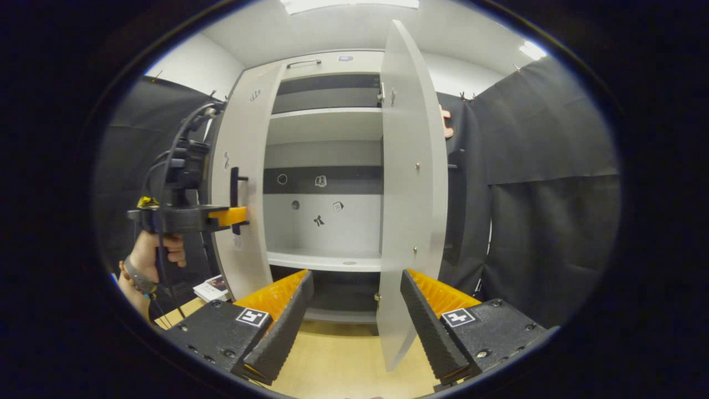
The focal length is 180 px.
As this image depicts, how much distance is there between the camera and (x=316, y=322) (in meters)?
0.520

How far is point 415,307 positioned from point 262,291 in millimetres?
108

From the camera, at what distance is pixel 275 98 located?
50.7cm

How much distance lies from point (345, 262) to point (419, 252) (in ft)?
1.198

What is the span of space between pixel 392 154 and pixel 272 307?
305mm

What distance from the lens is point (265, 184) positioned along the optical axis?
2.288 ft

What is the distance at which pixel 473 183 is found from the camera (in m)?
0.898

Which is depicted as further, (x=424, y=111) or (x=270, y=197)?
(x=270, y=197)

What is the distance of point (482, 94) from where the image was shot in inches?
29.31

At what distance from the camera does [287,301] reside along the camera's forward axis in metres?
0.093

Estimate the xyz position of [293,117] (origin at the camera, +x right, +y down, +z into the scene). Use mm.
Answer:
(-166, -264, 405)

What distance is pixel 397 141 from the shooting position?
0.265 metres

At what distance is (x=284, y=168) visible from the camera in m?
0.692

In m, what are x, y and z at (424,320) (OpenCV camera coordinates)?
(0.041, 0.079, 0.079)

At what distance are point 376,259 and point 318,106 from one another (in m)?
0.684

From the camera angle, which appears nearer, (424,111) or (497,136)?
(424,111)

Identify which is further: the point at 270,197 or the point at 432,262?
the point at 270,197
